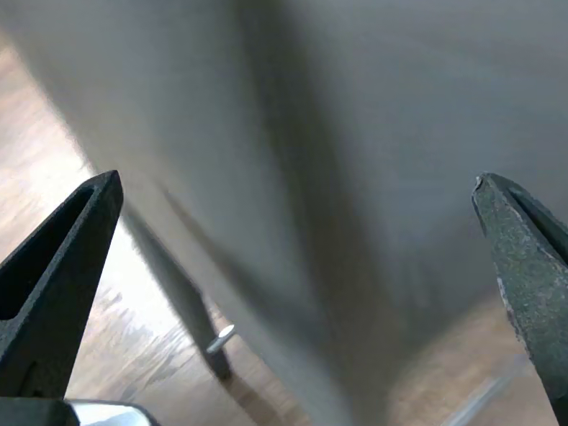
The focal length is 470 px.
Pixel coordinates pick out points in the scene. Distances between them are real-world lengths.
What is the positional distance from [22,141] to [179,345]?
0.978m

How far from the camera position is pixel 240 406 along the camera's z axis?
2.607 feet

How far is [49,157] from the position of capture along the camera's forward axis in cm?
136.2

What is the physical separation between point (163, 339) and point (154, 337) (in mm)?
23

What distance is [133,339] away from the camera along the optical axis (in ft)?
3.106

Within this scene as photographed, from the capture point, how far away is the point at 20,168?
136.8 cm

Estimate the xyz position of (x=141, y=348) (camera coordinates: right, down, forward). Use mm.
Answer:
(-287, 272, 928)

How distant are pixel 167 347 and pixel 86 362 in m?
0.185

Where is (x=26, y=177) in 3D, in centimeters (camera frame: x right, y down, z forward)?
(-76.3, -10.5, 133.5)

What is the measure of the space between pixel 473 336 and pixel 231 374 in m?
0.408

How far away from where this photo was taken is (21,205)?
1.259 m

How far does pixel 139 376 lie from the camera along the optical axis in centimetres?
89.3

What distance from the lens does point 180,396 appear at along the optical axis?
846 mm

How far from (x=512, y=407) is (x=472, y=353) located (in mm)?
89

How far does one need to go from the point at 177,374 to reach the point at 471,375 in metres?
0.510

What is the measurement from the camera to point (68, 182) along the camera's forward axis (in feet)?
4.155

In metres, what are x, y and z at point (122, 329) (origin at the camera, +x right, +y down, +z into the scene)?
(-0.339, 0.244, 0.967)

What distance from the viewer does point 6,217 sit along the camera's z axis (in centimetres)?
124.6
